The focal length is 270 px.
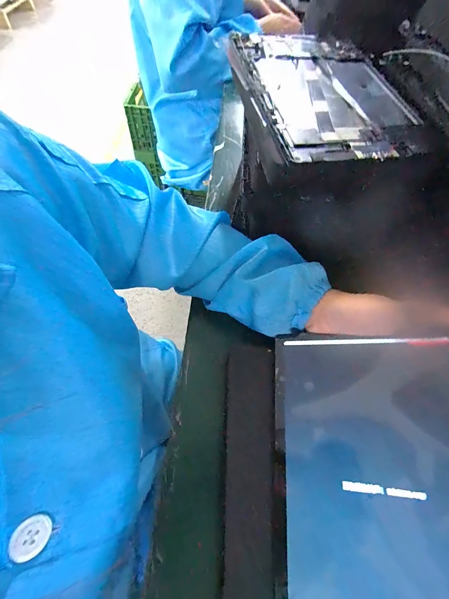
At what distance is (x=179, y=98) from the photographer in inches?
27.36

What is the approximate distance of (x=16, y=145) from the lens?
15.7 cm

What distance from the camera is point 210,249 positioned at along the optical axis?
0.278 meters

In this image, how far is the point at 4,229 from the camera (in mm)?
135

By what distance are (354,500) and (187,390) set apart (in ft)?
0.532

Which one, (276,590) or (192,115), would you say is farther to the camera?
(192,115)

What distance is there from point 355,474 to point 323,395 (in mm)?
59

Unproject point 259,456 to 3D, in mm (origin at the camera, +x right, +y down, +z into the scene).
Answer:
(30, 133, 230)

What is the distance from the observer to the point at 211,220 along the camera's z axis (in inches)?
11.28

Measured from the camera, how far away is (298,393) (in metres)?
0.242

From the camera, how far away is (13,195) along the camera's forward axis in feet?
0.448

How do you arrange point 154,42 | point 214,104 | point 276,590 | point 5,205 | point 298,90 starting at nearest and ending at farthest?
point 5,205, point 276,590, point 298,90, point 154,42, point 214,104

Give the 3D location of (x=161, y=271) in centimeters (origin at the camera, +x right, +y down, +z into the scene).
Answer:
(-6.3, -2.8, 27.4)

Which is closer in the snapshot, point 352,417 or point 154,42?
point 352,417

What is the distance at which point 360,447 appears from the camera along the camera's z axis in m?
0.212

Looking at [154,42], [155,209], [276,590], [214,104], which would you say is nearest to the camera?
[276,590]

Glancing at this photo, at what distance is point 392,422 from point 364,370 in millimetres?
42

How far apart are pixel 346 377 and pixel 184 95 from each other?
2.505 ft

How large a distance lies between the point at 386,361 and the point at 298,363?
0.241ft

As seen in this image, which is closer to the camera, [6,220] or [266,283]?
[6,220]

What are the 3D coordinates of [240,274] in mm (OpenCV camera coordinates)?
(16, -24, 259)

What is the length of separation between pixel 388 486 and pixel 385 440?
0.099ft

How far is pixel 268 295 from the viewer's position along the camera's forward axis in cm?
24.7
